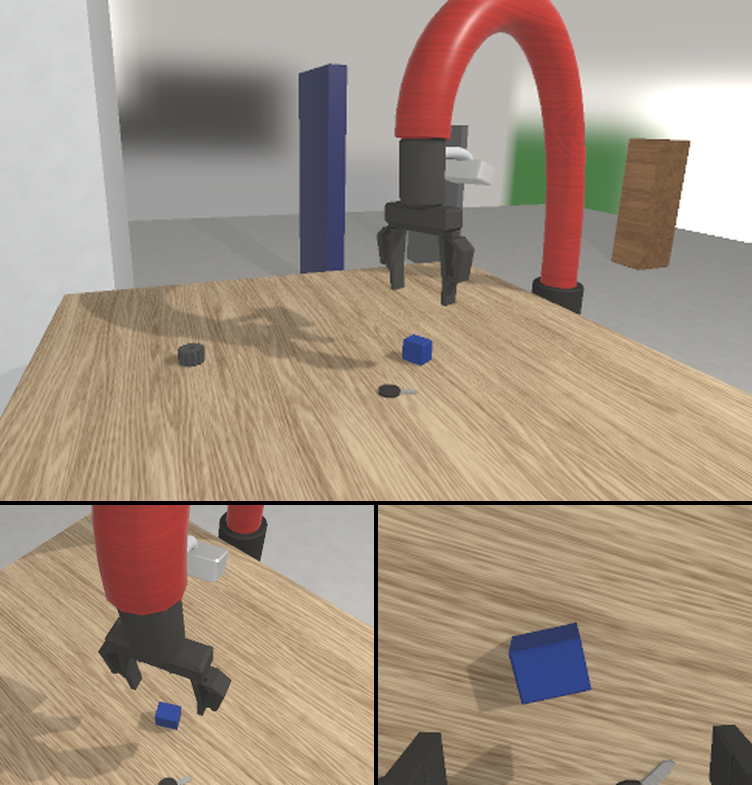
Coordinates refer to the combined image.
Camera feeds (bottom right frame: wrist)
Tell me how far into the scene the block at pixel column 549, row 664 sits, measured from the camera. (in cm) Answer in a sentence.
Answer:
From where the picture was taken, the block at pixel column 549, row 664 is about 20.5cm away.
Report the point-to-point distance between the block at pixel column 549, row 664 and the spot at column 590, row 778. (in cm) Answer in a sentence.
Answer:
From the block at pixel column 549, row 664 to the spot at column 590, row 778 it is 7.9cm.
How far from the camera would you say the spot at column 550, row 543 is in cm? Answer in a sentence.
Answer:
The spot at column 550, row 543 is at a depth of 22.1cm.
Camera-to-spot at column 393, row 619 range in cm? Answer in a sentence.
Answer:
The camera depth at the spot at column 393, row 619 is 22.7cm.
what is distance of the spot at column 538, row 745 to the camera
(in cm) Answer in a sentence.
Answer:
The distance between the camera and the spot at column 538, row 745 comes out to 24.7cm.
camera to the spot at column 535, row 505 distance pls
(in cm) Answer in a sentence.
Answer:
Judging by eye, the spot at column 535, row 505 is 21.6cm from the camera.
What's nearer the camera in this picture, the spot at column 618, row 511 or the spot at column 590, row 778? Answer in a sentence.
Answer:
Between the spot at column 618, row 511 and the spot at column 590, row 778, the one that comes first in depth is the spot at column 618, row 511.
